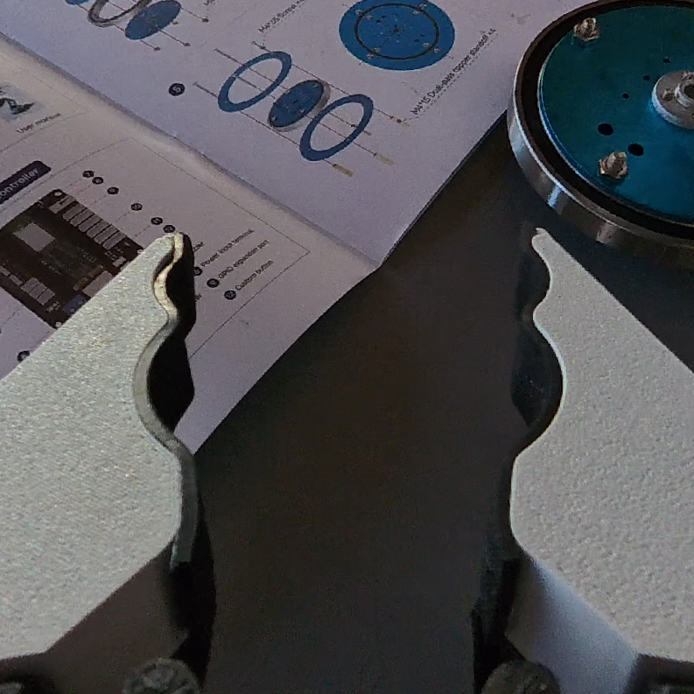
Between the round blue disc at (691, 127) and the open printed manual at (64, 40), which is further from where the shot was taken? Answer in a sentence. From the camera's viewpoint, the farther of the open printed manual at (64, 40) and the round blue disc at (691, 127) is the open printed manual.
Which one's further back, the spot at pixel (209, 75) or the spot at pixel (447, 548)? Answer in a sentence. Comparing the spot at pixel (447, 548) and the spot at pixel (209, 75), the more distant object is the spot at pixel (209, 75).
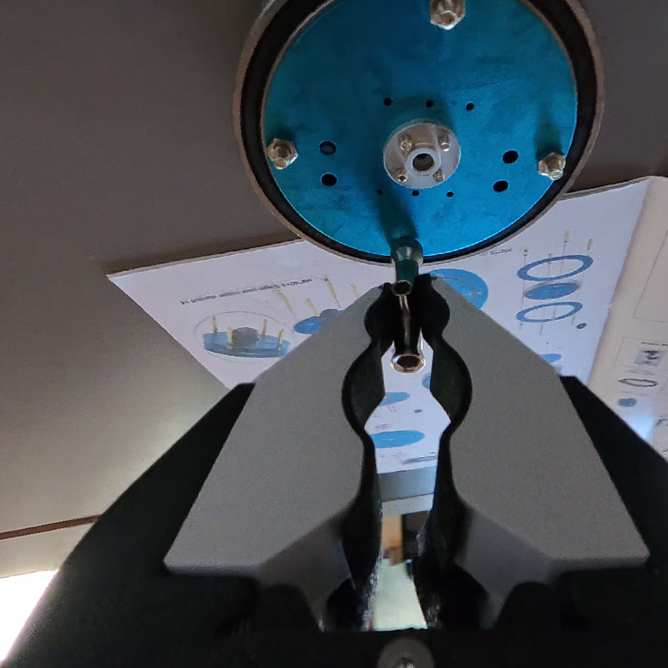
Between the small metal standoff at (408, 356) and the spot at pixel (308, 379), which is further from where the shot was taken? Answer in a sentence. From the camera's viewpoint, the farther of the spot at pixel (308, 379) and the small metal standoff at (408, 356) is the small metal standoff at (408, 356).
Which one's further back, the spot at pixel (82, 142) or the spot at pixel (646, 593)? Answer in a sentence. Comparing the spot at pixel (646, 593) and the spot at pixel (82, 142), the more distant object is the spot at pixel (82, 142).
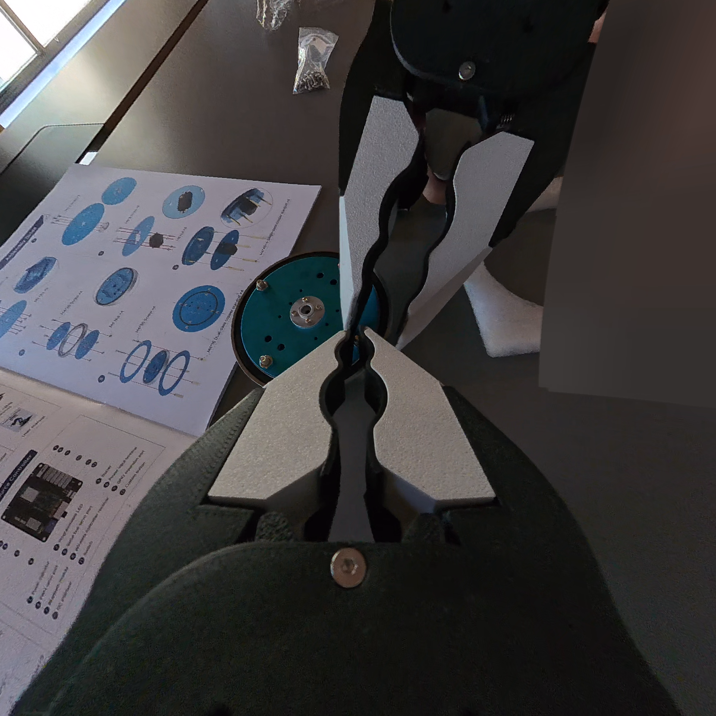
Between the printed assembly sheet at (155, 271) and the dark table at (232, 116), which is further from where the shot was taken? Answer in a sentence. From the camera's viewpoint, the farther of the dark table at (232, 116) and the printed assembly sheet at (155, 271) is the dark table.
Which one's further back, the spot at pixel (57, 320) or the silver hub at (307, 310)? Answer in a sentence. Comparing the silver hub at (307, 310) and the spot at pixel (57, 320), the more distant object is the spot at pixel (57, 320).
